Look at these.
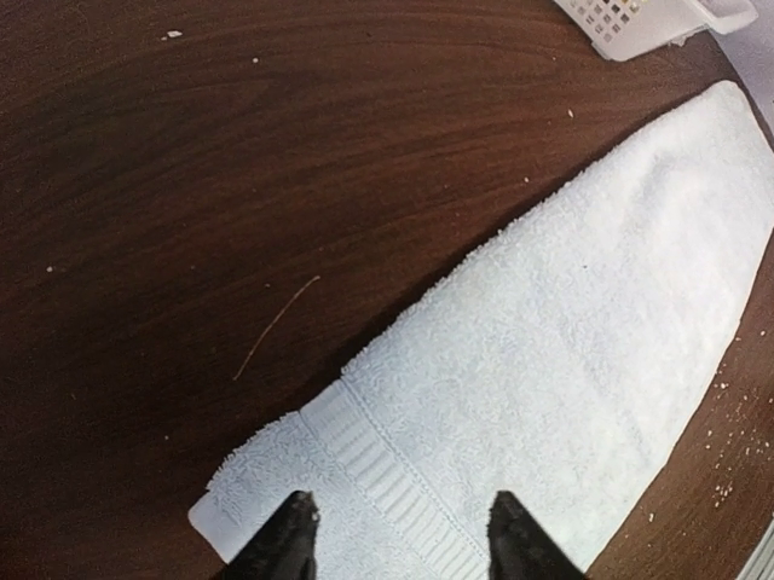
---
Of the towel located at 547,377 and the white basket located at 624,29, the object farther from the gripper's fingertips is the white basket.
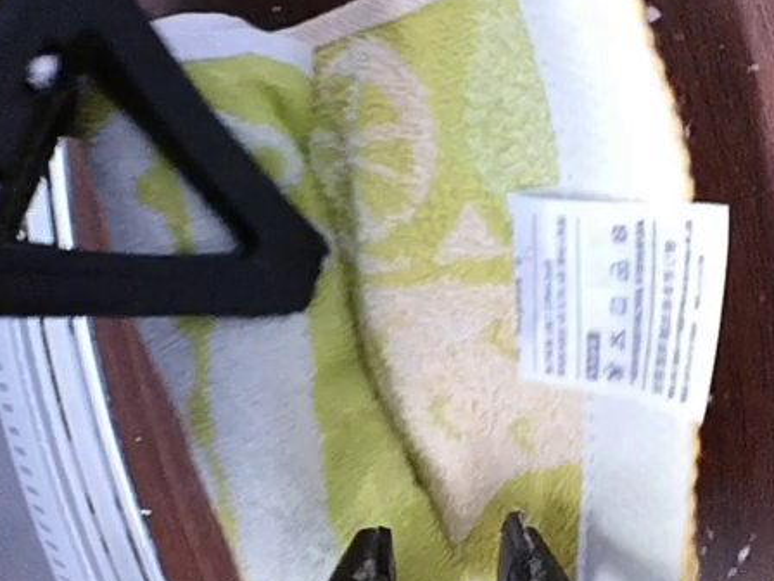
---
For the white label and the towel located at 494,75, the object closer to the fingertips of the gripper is the white label.
